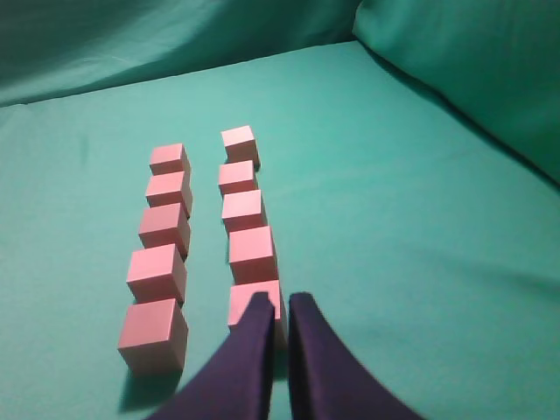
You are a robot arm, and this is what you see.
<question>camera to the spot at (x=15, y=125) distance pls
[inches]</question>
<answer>Close to 23.2 in.</answer>
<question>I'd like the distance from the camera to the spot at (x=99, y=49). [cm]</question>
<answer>Looks like 66.6 cm.</answer>
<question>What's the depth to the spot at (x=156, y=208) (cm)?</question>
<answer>Maybe 33.8 cm.</answer>
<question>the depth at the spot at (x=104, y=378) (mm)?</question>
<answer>253 mm or so.</answer>
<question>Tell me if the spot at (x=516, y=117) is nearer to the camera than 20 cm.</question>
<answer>no</answer>
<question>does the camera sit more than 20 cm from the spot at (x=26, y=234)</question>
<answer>yes</answer>
